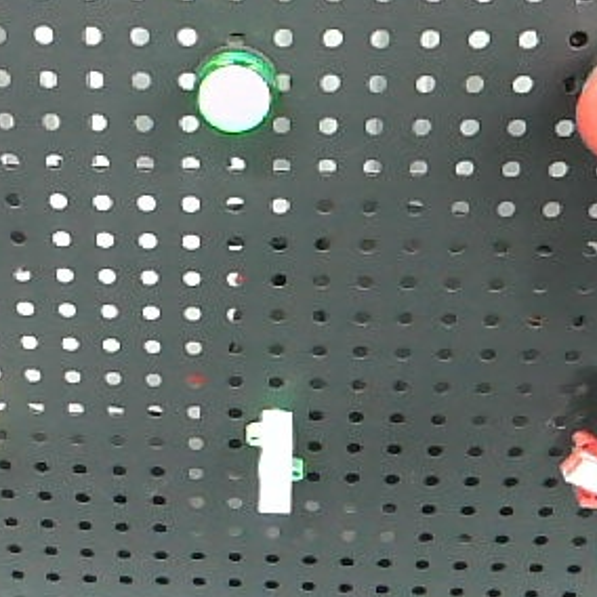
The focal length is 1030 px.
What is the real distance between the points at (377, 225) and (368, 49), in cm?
6.6
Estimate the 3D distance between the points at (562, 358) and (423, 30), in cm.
14.5
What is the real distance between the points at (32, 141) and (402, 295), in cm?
14.4
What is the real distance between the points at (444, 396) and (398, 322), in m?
0.041
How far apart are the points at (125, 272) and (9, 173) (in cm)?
5.6
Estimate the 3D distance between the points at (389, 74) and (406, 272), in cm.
7.7
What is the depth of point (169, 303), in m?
0.386
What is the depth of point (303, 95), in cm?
34.6
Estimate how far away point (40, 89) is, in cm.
35.0
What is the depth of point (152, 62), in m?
0.344
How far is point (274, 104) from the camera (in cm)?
34.8
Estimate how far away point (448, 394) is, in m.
0.400
